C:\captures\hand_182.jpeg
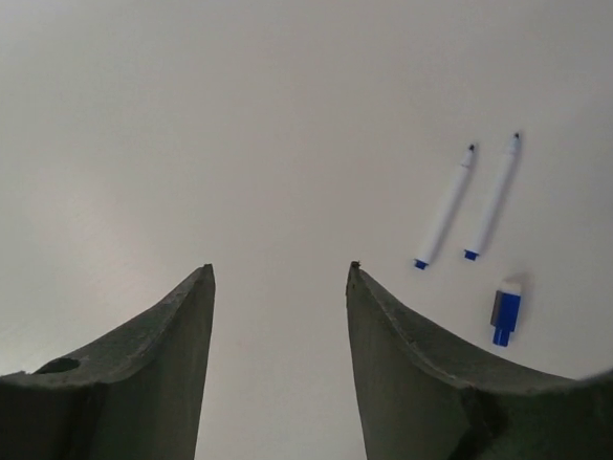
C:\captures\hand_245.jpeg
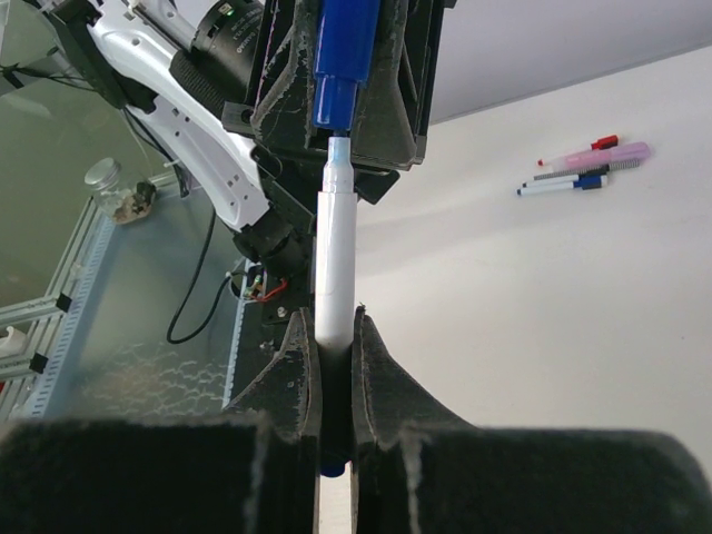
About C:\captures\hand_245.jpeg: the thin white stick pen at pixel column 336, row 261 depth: 0.111 m
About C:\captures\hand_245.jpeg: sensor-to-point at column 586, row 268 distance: 0.574 m
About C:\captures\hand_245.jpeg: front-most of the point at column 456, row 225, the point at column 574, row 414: The point at column 574, row 414
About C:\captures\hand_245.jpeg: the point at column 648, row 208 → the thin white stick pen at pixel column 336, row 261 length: 0.606 m
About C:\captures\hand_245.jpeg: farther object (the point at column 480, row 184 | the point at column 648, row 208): The point at column 480, row 184
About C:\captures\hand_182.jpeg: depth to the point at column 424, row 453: 0.069 m
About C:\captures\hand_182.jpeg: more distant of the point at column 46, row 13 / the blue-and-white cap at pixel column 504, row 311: The point at column 46, row 13
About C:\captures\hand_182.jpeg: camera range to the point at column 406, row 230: 0.302 m
